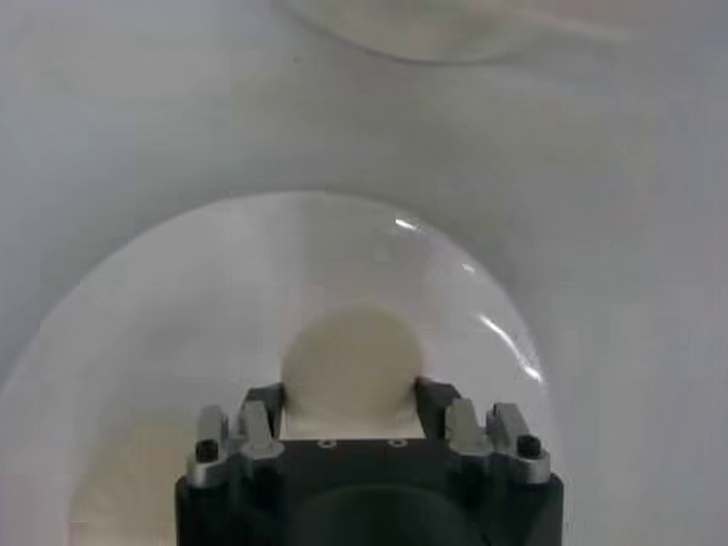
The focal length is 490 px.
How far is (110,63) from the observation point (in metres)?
0.249

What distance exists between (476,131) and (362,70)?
81 mm

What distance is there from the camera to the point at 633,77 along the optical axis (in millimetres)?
349

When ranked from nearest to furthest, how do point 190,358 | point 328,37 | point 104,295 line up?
1. point 104,295
2. point 190,358
3. point 328,37

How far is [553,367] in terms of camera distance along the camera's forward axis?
332 mm

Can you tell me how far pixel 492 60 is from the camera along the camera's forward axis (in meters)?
0.317

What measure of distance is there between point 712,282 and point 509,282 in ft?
0.548

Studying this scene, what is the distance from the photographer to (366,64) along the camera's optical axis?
292 millimetres

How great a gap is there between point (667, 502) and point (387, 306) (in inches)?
10.39

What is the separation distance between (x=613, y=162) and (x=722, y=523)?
11.05 inches

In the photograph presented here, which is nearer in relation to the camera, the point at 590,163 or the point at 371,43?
the point at 371,43

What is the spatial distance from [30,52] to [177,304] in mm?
149

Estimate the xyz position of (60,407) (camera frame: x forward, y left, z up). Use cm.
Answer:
(22.7, 15.0, -6.6)

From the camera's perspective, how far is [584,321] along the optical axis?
33.9 centimetres

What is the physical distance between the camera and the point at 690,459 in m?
0.368

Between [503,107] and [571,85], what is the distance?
0.178 ft

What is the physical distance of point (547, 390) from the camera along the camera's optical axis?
1.085ft

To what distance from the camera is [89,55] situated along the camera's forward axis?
246 millimetres

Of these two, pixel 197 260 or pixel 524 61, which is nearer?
pixel 197 260

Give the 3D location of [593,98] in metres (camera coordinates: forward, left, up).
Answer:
(0.340, -0.153, 0.117)

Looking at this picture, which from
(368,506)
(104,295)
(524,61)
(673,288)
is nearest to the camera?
(368,506)

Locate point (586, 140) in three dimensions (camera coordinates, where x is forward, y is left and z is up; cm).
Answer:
(33.8, -14.8, 8.8)

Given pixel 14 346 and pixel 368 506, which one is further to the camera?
pixel 14 346
